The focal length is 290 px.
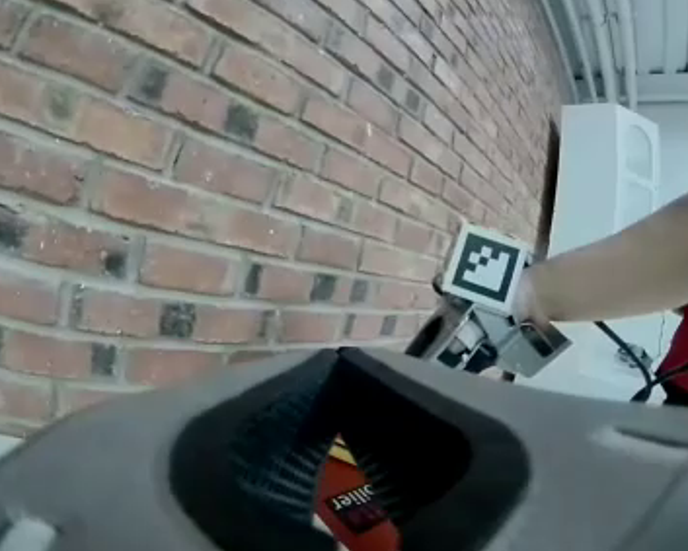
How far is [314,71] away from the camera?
326 mm

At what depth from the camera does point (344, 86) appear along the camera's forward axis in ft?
1.19

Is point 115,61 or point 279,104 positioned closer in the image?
point 115,61

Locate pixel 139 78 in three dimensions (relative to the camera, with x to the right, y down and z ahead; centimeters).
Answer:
(-20.3, -18.2, 20.8)

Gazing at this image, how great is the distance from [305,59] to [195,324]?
1.173ft

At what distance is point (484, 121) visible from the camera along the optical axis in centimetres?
65.7

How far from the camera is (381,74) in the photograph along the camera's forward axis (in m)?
0.40

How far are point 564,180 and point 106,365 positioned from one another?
1549 mm

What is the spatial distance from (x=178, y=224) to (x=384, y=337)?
1.377 feet

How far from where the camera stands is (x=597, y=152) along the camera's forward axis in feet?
3.15

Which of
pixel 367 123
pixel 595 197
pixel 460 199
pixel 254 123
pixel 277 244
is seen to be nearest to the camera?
pixel 254 123

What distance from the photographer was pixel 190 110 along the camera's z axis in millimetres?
251

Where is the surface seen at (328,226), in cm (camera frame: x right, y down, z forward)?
(-2.2, -6.9, 41.3)

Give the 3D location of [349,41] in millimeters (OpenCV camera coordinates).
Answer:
(9, -340, 345)

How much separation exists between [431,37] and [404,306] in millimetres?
554

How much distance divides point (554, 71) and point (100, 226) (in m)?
1.96

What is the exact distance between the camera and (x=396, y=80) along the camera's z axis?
424mm

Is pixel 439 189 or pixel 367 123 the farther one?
pixel 439 189

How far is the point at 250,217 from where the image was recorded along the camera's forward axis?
0.33 meters

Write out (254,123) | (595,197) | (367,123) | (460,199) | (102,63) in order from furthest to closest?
(595,197)
(460,199)
(367,123)
(254,123)
(102,63)

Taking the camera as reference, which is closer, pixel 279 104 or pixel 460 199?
pixel 279 104

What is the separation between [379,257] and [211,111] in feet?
1.13

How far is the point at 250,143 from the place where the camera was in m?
0.30
